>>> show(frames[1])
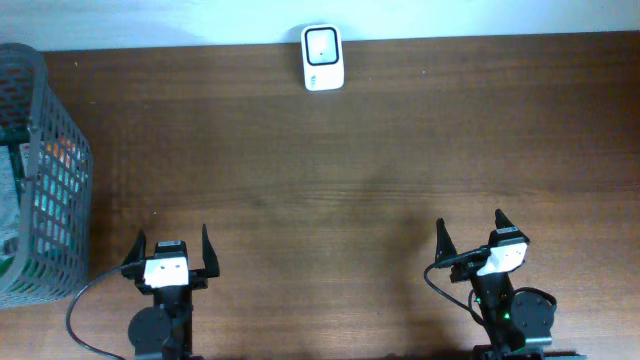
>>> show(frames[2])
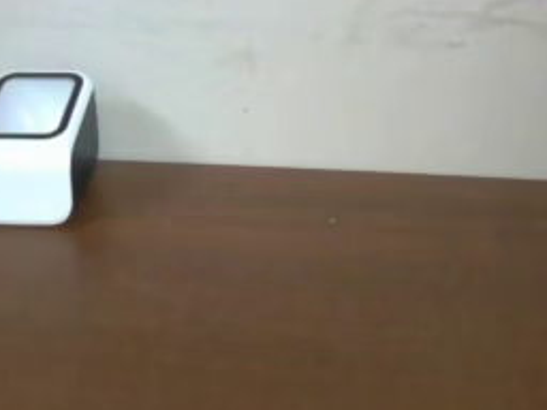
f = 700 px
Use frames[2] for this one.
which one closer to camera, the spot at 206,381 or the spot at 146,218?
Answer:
The spot at 206,381.
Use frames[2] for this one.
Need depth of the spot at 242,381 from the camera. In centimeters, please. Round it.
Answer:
37 centimetres.
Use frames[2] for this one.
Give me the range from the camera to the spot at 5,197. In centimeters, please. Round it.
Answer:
52 centimetres.
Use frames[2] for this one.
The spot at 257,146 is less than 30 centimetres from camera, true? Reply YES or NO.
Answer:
NO.
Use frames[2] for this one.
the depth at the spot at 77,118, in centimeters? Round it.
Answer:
54 centimetres.
